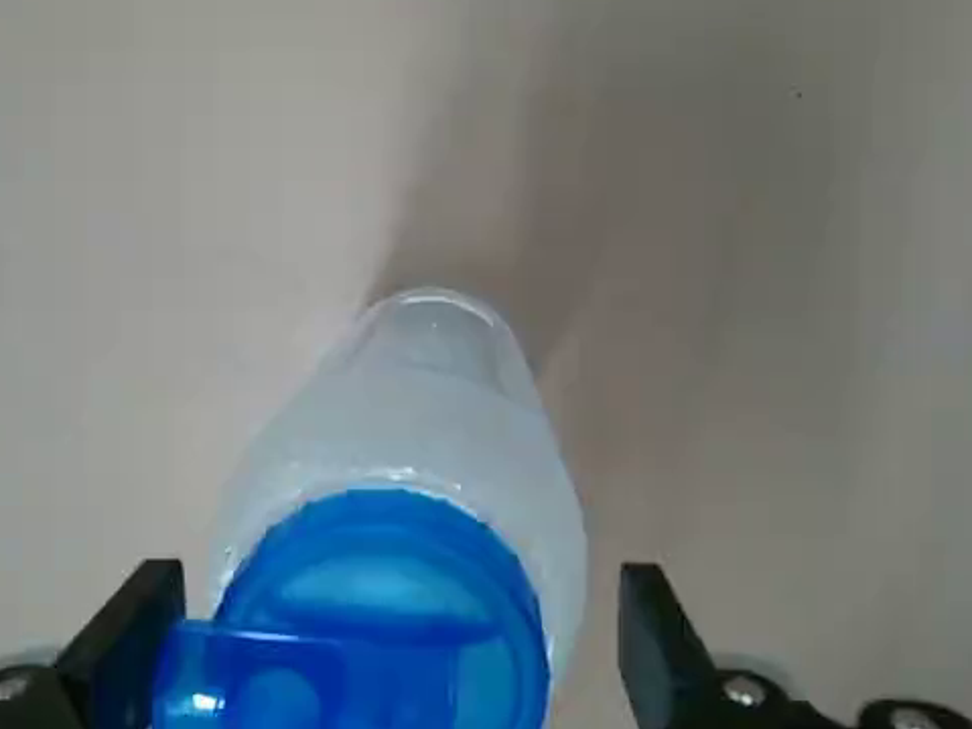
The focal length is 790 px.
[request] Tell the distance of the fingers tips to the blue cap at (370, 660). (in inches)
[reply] 1.1
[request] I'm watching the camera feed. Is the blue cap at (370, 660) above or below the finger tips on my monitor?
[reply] below
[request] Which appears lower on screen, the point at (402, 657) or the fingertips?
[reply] the point at (402, 657)
